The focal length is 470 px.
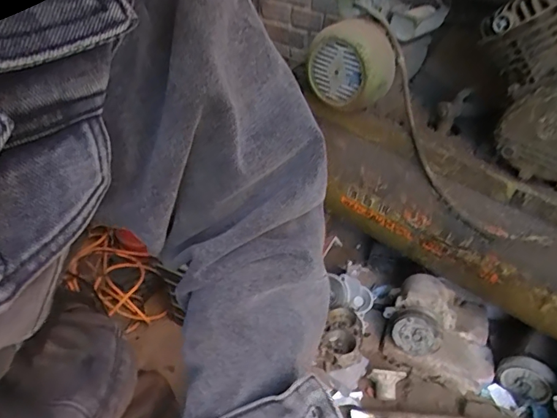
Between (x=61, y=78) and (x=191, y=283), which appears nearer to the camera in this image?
(x=61, y=78)

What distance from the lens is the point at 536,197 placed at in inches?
32.65

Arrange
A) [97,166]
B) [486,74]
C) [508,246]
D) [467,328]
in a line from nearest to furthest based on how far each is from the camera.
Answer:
[97,166]
[486,74]
[508,246]
[467,328]

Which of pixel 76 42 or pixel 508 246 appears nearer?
pixel 76 42

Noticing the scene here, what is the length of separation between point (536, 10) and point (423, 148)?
0.303 metres

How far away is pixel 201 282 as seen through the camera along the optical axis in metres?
0.295

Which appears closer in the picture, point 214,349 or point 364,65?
point 214,349

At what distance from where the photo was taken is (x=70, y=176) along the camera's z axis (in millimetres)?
182

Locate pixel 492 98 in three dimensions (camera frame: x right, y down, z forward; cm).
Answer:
(35.8, -18.4, 78.2)

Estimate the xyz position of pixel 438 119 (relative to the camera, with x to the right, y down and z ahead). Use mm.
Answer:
(310, -174, 905)

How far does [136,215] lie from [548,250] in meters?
0.839

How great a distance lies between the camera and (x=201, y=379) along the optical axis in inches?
10.84

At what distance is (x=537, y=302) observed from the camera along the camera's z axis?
875 millimetres

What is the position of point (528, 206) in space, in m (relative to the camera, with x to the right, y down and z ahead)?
(0.453, -0.004, 0.846)

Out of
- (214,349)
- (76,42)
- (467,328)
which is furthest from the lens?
(467,328)

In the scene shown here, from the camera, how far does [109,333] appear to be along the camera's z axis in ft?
1.374

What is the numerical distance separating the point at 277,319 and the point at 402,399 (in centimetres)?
76.7

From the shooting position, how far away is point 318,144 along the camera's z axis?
28.2 cm

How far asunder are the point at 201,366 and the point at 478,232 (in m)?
0.732

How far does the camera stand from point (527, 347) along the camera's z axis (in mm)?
1005

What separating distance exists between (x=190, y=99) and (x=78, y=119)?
5.5 cm

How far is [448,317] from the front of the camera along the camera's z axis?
3.208 ft

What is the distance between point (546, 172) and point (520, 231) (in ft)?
0.385
